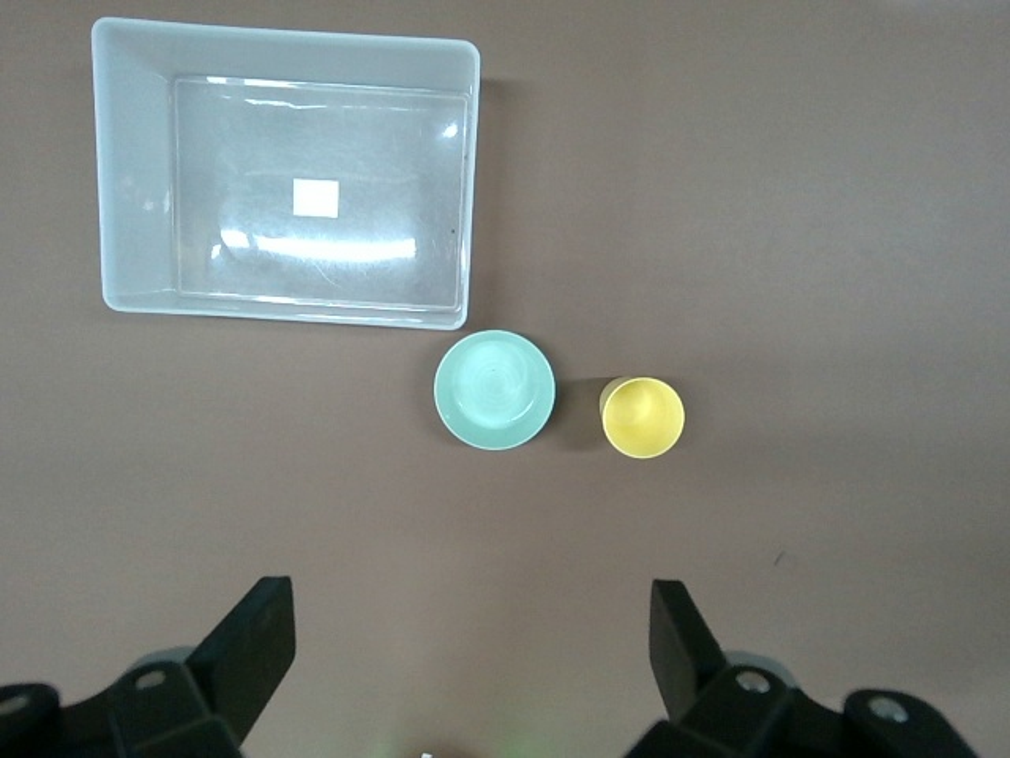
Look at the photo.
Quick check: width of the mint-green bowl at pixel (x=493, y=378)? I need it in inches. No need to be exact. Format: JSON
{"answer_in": 5}

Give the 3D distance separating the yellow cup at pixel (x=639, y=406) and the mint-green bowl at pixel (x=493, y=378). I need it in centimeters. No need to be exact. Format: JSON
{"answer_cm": 16}

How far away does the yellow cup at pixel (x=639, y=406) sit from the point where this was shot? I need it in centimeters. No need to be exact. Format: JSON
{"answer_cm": 64}

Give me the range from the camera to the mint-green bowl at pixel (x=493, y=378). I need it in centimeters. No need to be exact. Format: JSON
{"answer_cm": 64}

